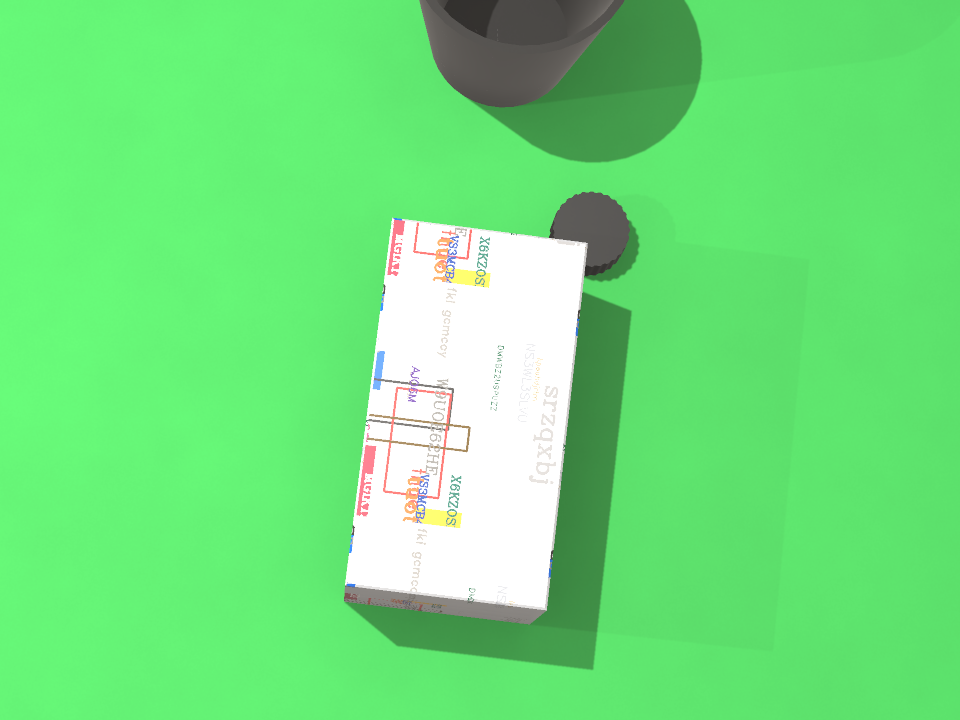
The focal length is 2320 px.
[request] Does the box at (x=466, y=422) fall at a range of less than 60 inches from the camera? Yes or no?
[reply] Yes.
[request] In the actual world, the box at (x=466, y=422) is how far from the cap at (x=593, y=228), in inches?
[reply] 4.2 inches.
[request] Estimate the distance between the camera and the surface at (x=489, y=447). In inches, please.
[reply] 30.3 inches.
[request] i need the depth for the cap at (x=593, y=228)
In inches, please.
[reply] 33.1 inches.
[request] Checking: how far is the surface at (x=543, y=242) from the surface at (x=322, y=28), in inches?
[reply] 5.6 inches.
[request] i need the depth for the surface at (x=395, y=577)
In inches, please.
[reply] 29.9 inches.
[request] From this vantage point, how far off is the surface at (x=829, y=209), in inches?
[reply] 34.0 inches.
